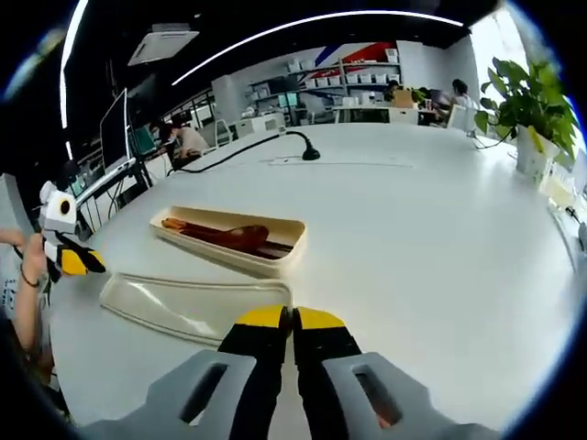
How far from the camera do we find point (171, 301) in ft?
0.446

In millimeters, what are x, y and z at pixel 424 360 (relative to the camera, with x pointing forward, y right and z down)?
(69, 78, 82)

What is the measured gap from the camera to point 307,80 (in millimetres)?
3906

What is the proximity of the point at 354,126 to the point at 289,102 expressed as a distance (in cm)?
314.6

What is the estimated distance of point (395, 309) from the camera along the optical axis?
0.345 ft

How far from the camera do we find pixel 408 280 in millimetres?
121

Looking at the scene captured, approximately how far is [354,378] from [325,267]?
0.354ft

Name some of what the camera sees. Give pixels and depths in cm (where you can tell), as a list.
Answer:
- dark red spoon (239, 236): 17.3 cm
- beige cutlery case (278, 263): 14.6 cm
- black cable (311, 154)
- potted plant (530, 101)

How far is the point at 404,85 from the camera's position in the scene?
296.8cm

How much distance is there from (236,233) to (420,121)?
9.754 ft

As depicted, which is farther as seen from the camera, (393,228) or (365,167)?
(365,167)

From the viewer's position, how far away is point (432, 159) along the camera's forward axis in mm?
305

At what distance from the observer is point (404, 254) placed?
14.2 cm

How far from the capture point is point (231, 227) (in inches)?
8.01

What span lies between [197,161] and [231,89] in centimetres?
492.0

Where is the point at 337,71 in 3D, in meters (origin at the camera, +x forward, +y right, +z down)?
(3.520, 1.103, -3.548)

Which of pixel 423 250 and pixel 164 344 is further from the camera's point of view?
pixel 423 250

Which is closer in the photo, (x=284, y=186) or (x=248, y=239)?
(x=248, y=239)
